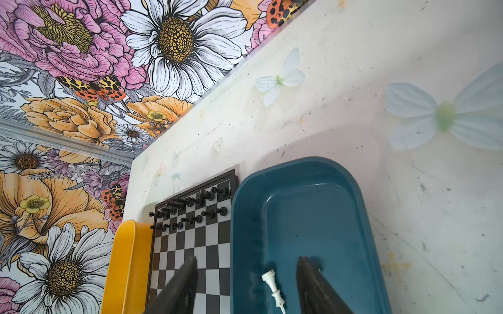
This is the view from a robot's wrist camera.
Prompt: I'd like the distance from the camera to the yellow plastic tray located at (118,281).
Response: 20.2 inches

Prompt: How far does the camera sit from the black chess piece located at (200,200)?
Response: 14.7 inches

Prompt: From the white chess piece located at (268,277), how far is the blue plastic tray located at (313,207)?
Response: 4.4 inches

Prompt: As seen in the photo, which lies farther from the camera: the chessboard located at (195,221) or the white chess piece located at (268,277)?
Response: the chessboard

